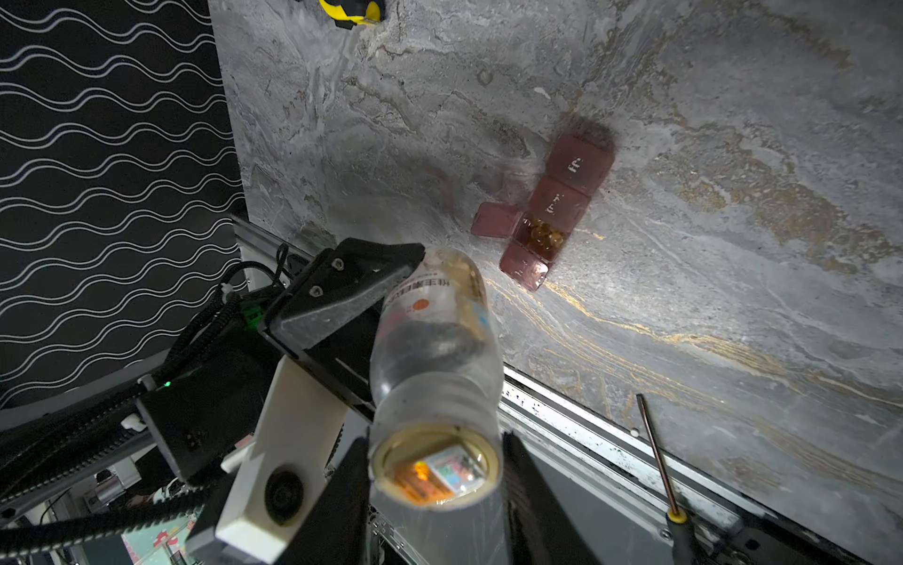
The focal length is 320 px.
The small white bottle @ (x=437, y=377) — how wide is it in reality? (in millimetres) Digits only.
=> 46
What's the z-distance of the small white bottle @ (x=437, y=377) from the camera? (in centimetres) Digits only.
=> 9.3
